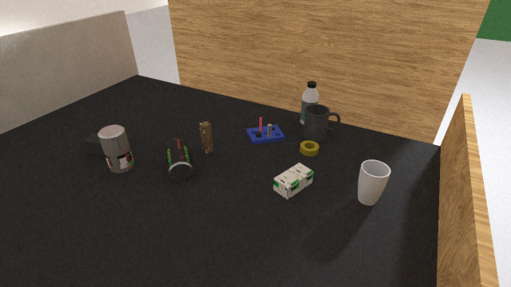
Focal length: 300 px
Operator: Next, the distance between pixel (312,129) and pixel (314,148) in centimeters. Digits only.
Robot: 7.8
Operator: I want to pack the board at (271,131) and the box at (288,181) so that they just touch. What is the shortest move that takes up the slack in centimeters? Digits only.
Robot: 17.2
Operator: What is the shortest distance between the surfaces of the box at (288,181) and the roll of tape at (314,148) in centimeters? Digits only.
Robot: 9.1
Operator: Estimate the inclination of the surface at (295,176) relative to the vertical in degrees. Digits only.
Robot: 89
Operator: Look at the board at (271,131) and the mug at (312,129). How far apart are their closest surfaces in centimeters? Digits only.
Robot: 6.8
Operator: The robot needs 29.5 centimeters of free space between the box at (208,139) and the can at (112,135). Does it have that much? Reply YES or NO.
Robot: NO
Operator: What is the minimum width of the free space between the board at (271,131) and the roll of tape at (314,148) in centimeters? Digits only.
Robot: 6.5
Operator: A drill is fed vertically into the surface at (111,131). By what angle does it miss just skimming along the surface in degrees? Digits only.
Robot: 89
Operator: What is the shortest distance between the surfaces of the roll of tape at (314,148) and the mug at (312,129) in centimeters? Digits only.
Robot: 3.2
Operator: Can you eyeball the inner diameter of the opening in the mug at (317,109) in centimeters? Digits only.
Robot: 7.0
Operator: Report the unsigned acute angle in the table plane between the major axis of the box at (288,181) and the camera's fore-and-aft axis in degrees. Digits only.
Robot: 49
